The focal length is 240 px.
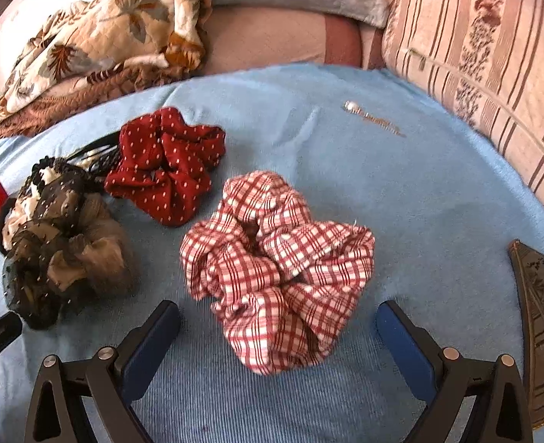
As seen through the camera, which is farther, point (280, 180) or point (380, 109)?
point (380, 109)

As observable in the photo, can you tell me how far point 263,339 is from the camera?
0.220ft

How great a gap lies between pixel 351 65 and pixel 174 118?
1.545ft

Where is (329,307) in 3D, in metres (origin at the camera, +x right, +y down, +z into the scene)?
(0.022, 0.032, 0.082)

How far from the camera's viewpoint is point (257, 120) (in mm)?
225

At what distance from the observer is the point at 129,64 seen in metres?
0.316

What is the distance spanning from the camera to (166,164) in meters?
0.143

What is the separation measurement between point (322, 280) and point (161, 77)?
0.465 meters

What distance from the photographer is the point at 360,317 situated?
0.102 meters

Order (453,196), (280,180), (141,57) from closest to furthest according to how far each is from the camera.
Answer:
(280,180) → (453,196) → (141,57)

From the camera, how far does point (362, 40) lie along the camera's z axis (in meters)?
0.405

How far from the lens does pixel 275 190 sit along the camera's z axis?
10.9 cm

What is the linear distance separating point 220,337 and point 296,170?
12.5 cm

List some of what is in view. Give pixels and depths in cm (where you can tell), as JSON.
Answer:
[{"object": "red plaid scrunchie", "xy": [278, 268], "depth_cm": 8.9}, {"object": "brown-black mesh scrunchie", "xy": [60, 250]}, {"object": "striped pillow", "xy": [494, 52]}, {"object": "smartphone", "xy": [539, 330]}, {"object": "pearl", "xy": [370, 117], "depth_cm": 24.4}, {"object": "red dotted scrunchie", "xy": [166, 164], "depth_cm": 14.3}]

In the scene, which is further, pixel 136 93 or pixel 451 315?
pixel 136 93

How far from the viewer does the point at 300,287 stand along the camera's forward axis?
8.5 centimetres

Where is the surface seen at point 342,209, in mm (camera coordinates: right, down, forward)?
(45, -8, 147)

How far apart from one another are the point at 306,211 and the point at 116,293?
0.353 ft
